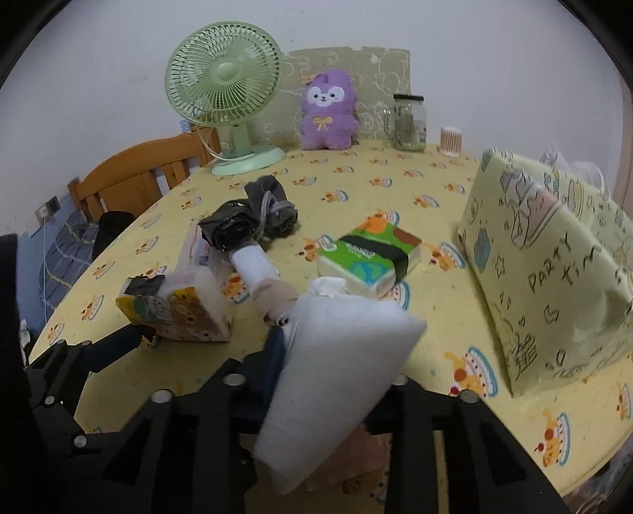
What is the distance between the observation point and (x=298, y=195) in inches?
12.74

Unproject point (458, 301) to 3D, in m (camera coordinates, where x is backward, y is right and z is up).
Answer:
(-0.160, 0.108, -0.022)

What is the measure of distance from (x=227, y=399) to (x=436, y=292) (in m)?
0.16

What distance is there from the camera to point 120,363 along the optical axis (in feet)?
0.45

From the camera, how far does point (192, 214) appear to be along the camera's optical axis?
0.32 meters

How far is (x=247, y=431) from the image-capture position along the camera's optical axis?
0.06 m

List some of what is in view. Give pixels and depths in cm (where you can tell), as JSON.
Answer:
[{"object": "yellow fabric box", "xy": [545, 277]}, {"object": "yellow tablecloth", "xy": [434, 316], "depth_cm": 15.3}, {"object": "green tissue pack", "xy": [367, 257], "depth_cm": 16.9}, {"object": "dark rolled cloth", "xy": [249, 225], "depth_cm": 19.1}]

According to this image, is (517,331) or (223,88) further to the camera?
(223,88)

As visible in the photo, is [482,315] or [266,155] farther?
[266,155]

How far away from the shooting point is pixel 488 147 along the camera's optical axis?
1.712ft

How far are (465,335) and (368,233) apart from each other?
0.11 m

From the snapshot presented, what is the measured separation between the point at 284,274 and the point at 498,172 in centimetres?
18.5

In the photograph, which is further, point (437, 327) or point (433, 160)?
point (433, 160)

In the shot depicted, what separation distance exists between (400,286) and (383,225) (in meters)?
0.06

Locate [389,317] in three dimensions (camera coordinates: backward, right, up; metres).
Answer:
(-0.063, 0.020, -0.012)

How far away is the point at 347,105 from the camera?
46.6 centimetres

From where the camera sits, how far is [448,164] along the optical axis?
0.42 m

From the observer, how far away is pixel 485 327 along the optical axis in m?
0.14
